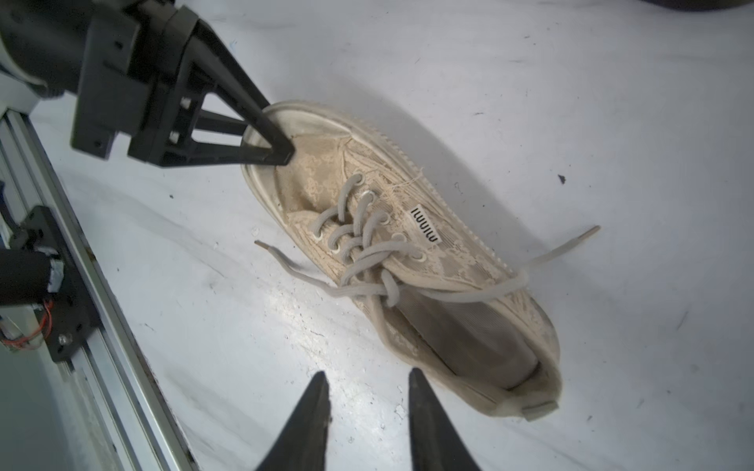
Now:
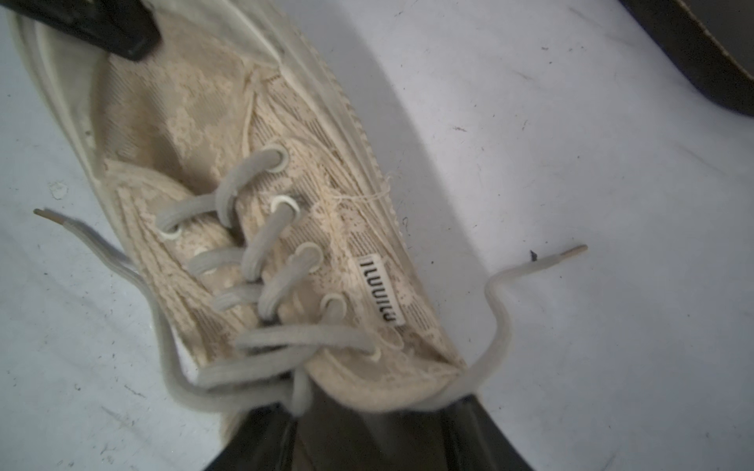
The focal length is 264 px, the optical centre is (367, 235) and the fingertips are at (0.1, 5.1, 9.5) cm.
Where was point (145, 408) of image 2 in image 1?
[325, 341]
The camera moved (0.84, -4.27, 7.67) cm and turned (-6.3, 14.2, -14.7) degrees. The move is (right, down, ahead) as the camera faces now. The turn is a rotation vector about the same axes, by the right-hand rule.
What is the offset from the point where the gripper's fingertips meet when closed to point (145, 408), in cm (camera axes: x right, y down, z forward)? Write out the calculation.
In image 1: (325, 341)
Lens distortion: small
With the camera's turn undone = (325, 341) rotated by (6.3, -14.2, 14.7) degrees = (233, 293)
Parallax in y = 293 - 408 = -115 px
Pixels from centre = 293 - 235 = 58 px
Depth = (focal length · move down - pixels from centre · move ahead) / parallax = (264 · (-4.27) - 58 · 7.67) / (-115) = (-1127.28 - 444.86) / (-115) = -1572.14 / (-115) = 13.7 cm
Right of the camera ≈ -11.5 cm
Down from the camera ≈ 8.4 cm
From the fingertips = (right, down, depth) - fingertips = (-11.5, 8.4, 13.7) - (0.1, 5.1, 9.5) = (-11.6, 3.3, 4.2) cm
Between the fingers? no
